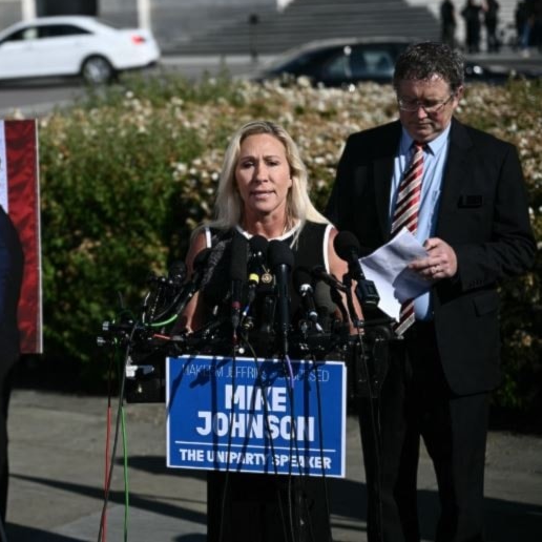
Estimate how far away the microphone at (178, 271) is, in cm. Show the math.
Opposite edges: (178, 261), (178, 284)
Actual size across the view ≈ 7.7 cm
Size in the image = 284 − 261 = 23 px
Focal length ≈ 2850 px
Distance from the camera = focal length × actual size / size in the image = 2850 × 7.7 / 23 = 954.1 cm
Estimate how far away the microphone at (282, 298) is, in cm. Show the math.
Opposite edges: (281, 241), (281, 357)
Actual size across the view ≈ 36.7 cm
Size in the image = 357 − 241 = 116 px
Distance from the camera = focal length × actual size / size in the image = 2850 × 36.7 / 116 = 901.7 cm
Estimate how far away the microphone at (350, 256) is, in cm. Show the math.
Opposite edges: (338, 231), (362, 276)
Actual size across the view ≈ 16.5 cm
Size in the image = √((362 − 338)² + (276 − 231)²) = 51 px
Distance from the camera = focal length × actual size / size in the image = 2850 × 16.5 / 51 = 922.1 cm
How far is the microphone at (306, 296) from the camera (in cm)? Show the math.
Opposite edges: (304, 267), (310, 334)
Actual size across the view ≈ 21.7 cm
Size in the image = √((310 − 304)² + (334 − 267)²) = 67 px
Distance from the camera = focal length × actual size / size in the image = 2850 × 21.7 / 67 = 923.1 cm
